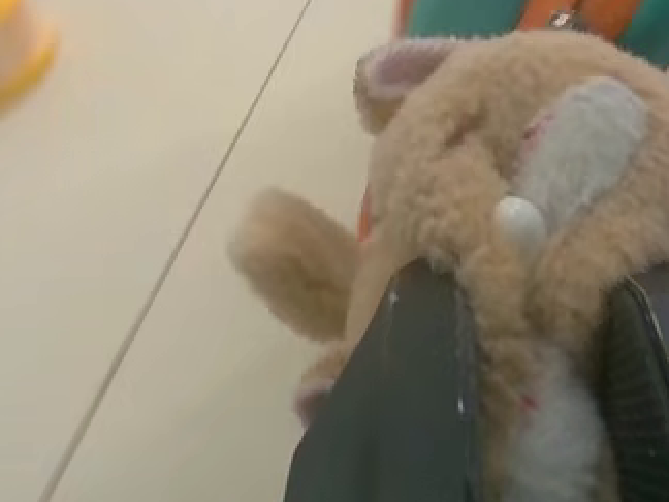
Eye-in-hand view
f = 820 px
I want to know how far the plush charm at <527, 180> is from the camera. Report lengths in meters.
Roughly 0.086 m.
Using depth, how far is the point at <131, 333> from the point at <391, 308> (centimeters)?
Roughly 32.6 cm.
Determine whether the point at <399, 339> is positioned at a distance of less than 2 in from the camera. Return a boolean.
False
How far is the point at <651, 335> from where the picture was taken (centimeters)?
Roughly 6.9 cm.
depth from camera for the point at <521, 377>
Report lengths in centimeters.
Roughly 7.7 cm.
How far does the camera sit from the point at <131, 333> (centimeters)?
Roughly 38.4 cm.
